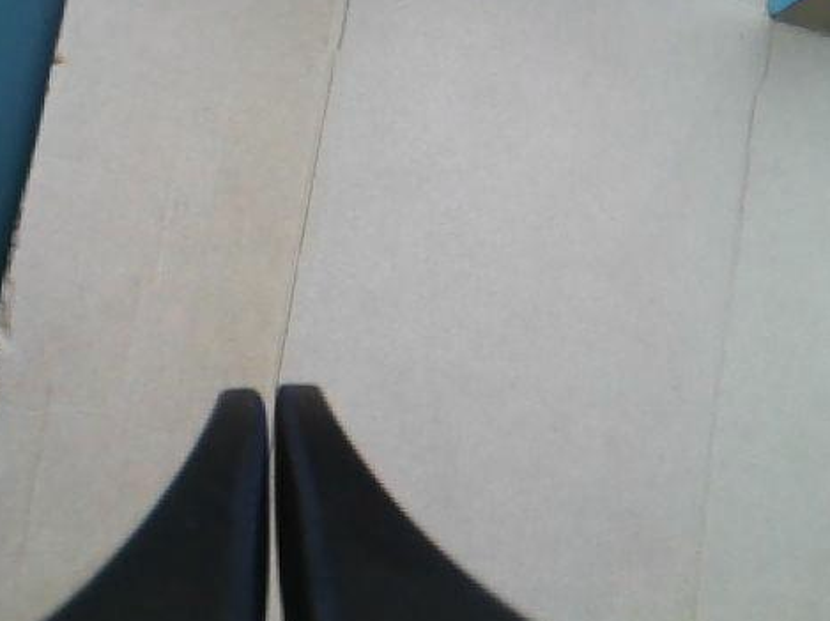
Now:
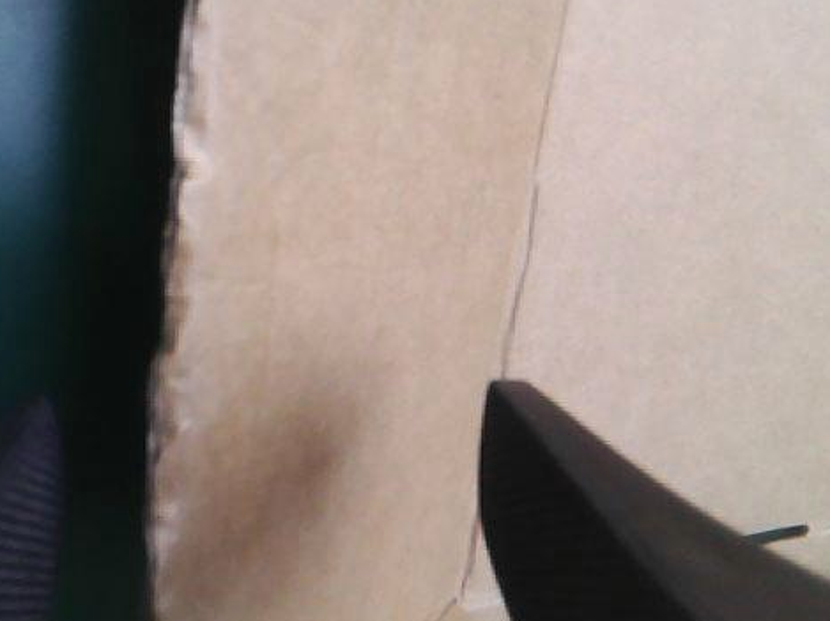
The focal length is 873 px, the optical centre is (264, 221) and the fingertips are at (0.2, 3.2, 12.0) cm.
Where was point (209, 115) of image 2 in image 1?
[11, 322]
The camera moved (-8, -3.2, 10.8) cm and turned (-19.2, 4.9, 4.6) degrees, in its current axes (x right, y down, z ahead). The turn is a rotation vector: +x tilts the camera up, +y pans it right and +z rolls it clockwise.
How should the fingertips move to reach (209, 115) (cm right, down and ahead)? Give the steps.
In image 1: (11, 322)
Lens distortion: small
With the camera's turn undone = (11, 322) rotated by (19.2, -4.9, -4.6) degrees = (-80, 49)
Shift in x = -80 - 209 = -289 px
Pixels from centre = -80 - 264 = -344 px
Depth = (focal length × move right - pixels from centre × move ahead) / shift = (873 × (-8) - (-344) × 10.8) / (-289) = (-6984 - (-3715.2)) / (-289) = -3268.8 / (-289) = 11.3 cm
Right of the camera = (x - centre x) × depth / focal length = (209 - 264) × 11.3 / 873 = -0.7 cm
Down from the camera = (y - centre y) × depth / focal length = (115 - 221) × 11.3 / 873 = -1.4 cm
Offset = (right, down, depth) - fingertips = (-0.7, -1.4, 11.3) - (0.2, 3.2, 12.0) = (-0.9, -4.6, -0.7) cm
Between the fingers? no
